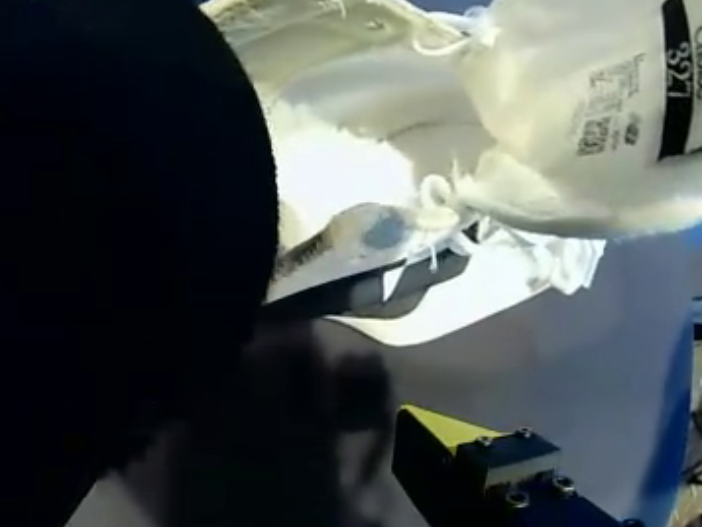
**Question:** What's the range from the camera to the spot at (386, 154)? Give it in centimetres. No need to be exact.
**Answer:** That's 17 centimetres.

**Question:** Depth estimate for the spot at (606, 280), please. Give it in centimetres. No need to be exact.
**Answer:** Around 24 centimetres.

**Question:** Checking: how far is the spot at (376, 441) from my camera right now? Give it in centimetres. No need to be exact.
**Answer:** 18 centimetres, roughly.

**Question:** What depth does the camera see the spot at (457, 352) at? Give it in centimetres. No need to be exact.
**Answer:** 20 centimetres from the camera.

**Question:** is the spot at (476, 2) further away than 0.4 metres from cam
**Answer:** No

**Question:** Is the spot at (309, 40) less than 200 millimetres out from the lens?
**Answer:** Yes

